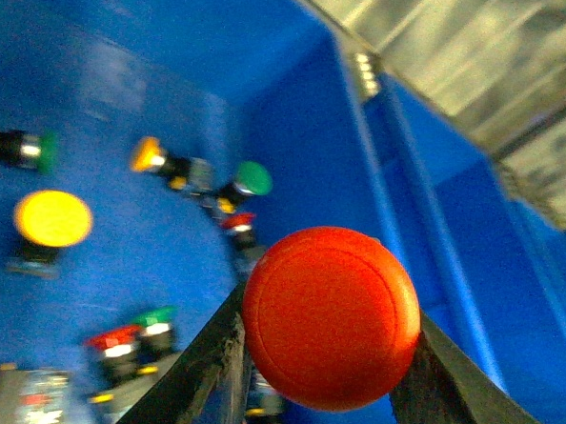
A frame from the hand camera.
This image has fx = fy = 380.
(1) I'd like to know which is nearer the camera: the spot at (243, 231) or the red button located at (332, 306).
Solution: the red button located at (332, 306)
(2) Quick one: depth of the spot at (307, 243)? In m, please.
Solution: 0.077 metres
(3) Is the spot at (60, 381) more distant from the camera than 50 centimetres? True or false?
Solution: false
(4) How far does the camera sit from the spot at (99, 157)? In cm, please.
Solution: 34.1 centimetres
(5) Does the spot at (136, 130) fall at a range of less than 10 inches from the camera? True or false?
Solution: false
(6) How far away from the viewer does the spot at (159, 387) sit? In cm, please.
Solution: 6.4 centimetres
